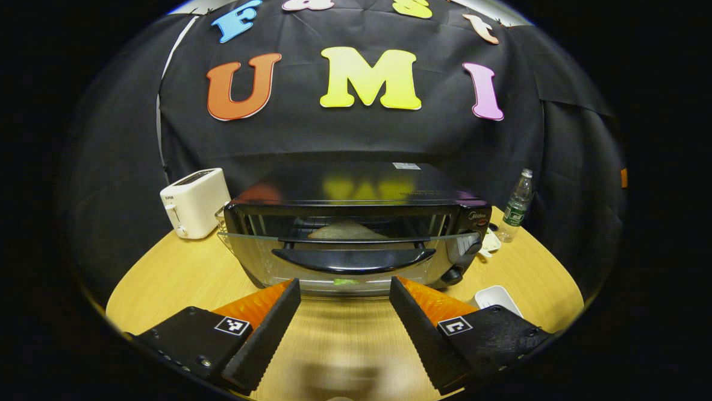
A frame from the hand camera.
Q1. What is the depth value of the curved door handle at <353, 258> (cm)? Roughly is fine. Use a full sentence.
A1. The camera sees the curved door handle at <353, 258> at a depth of 15 cm.

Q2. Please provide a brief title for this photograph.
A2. Robotic Gripper Facing a Tabletop Appliance

Q3. Report the depth value at the white rectangular box at <495, 296>. Give it in cm. Roughly is fine. Use a full sentence.
A3. The estimated depth of the white rectangular box at <495, 296> from the camera is 21 cm.

Q4. From where this photo was taken, how far away is the white toaster at <195, 201> (cm)? Roughly is fine. Use a full sentence.
A4. The distance between the camera and the white toaster at <195, 201> comes out to 33 cm.

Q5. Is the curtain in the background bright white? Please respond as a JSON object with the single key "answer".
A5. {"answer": "no"}

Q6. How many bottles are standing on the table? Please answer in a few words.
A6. One bottle

Q7. What's the spatial distance between the black electric oven at <356, 186> and the curved door handle at <353, 258> (cm)? Roughly is fine. Use a full sentence.
A7. distance from the black electric oven at <356, 186> to the curved door handle at <353, 258> is roughly 11 cm

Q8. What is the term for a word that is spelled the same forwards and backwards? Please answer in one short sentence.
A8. Such a word is called a palindrome.

